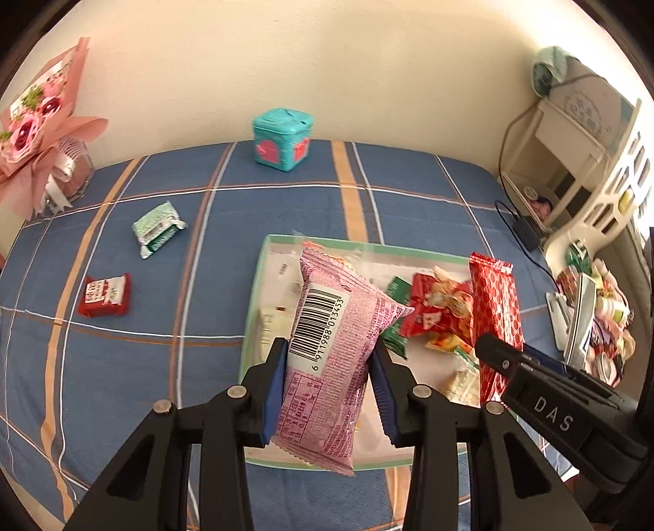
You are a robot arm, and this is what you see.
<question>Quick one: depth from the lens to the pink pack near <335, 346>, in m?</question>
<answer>0.106 m</answer>
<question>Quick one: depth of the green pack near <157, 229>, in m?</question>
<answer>0.264 m</answer>
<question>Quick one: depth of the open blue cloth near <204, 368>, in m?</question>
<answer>0.218 m</answer>
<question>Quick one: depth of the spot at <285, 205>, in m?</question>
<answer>0.335 m</answer>
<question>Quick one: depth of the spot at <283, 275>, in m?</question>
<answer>0.263 m</answer>
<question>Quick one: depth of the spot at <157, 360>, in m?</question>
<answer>0.212 m</answer>
